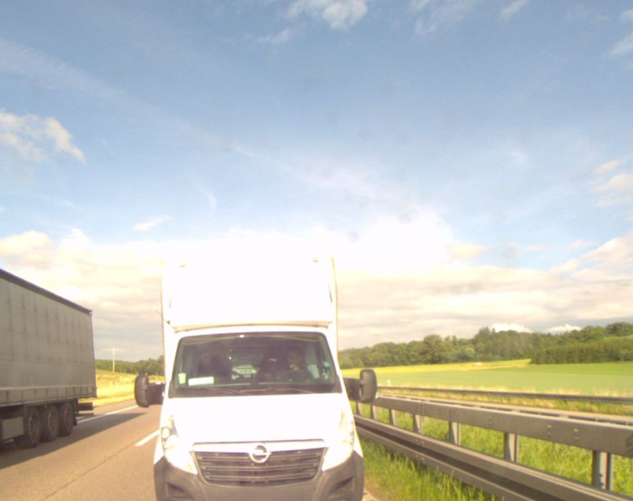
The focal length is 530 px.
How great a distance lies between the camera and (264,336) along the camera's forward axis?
5.73 m

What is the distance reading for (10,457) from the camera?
10.2 meters

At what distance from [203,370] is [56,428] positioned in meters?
9.17

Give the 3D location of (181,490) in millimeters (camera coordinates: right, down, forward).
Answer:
(-1162, 2004, 4085)

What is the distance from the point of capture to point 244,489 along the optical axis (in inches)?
170

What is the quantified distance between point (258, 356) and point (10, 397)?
21.5 ft

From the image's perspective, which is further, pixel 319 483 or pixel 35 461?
pixel 35 461

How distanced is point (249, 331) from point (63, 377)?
33.5 feet

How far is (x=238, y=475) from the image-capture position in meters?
4.18

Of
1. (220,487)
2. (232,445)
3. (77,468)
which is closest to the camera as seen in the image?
(220,487)

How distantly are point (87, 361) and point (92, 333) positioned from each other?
139 centimetres

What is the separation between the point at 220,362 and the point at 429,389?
42.1 meters

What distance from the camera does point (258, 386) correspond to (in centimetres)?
650

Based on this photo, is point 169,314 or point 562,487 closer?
point 562,487

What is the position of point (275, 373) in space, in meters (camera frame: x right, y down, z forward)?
(-0.53, 1.50, 6.43)

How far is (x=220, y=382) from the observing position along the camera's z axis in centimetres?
642

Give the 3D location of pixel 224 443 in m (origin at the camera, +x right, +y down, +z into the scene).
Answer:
(-0.81, 1.64, 4.31)

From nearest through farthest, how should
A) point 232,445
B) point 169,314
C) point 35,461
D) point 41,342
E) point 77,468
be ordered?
1. point 232,445
2. point 169,314
3. point 77,468
4. point 35,461
5. point 41,342

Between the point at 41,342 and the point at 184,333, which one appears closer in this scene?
the point at 184,333

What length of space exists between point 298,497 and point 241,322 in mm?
2208

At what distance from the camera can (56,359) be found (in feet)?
43.4

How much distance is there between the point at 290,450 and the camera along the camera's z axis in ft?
14.7

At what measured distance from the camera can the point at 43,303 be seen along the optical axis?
1259cm
